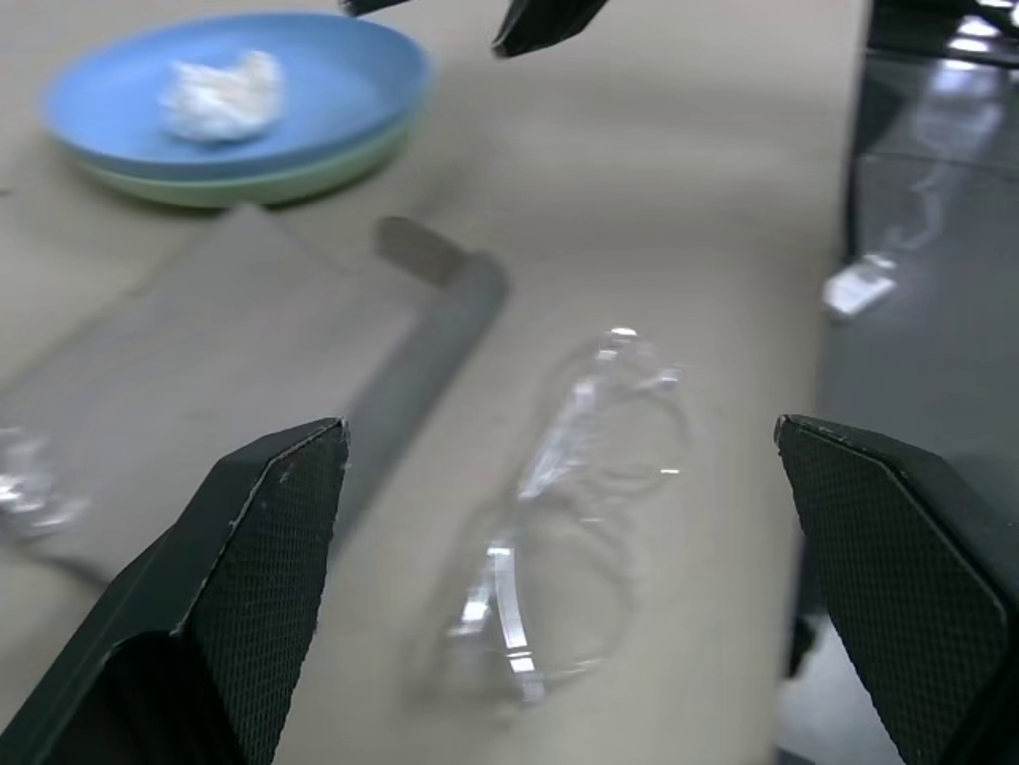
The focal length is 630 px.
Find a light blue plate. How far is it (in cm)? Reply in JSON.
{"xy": [359, 75], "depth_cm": 36.5}
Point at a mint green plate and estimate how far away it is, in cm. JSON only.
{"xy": [338, 171], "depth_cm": 28.9}
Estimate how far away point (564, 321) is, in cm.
25.2
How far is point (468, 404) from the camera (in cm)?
22.5
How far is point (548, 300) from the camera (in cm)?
26.0
